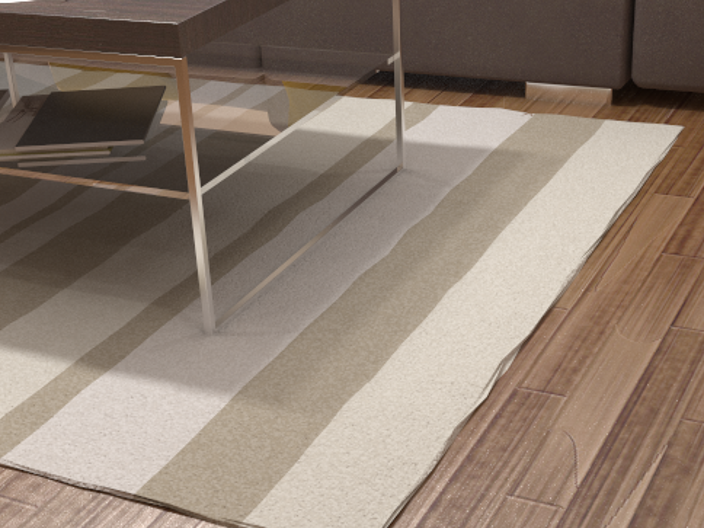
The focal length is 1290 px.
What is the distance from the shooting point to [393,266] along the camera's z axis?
249 cm

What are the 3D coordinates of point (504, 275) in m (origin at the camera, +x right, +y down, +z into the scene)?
(0.28, 0.02, 2.42)

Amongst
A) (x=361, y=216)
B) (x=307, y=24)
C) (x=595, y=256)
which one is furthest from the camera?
(x=307, y=24)

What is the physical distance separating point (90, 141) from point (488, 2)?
1.30m

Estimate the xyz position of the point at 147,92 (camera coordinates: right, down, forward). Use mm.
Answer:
(-416, -348, 2631)

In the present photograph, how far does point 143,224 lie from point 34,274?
292 mm

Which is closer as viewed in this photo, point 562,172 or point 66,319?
point 66,319

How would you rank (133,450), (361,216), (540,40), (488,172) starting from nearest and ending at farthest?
(133,450), (361,216), (488,172), (540,40)

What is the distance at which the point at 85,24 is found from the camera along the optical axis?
6.91 feet

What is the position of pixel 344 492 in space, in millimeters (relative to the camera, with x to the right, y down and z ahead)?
(-11, 322, 1806)

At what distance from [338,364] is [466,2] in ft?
4.78

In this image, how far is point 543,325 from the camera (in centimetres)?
226

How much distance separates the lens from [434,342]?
2.20 m

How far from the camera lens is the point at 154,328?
230 cm

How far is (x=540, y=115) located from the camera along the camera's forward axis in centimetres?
325

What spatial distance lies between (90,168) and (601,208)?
3.43ft

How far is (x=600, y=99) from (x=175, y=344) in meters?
1.51

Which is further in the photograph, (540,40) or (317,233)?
(540,40)

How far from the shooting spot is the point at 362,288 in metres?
2.40

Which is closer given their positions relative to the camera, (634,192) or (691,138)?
(634,192)

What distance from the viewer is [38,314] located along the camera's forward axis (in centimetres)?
236

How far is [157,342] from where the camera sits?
2.25 m

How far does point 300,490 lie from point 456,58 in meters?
1.81
